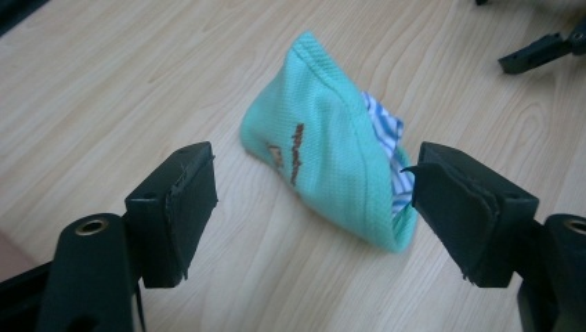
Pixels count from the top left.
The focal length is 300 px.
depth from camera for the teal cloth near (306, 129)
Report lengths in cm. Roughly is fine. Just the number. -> 20
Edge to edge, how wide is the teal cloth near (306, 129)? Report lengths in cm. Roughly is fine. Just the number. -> 7
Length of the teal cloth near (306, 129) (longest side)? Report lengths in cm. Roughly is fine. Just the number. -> 14
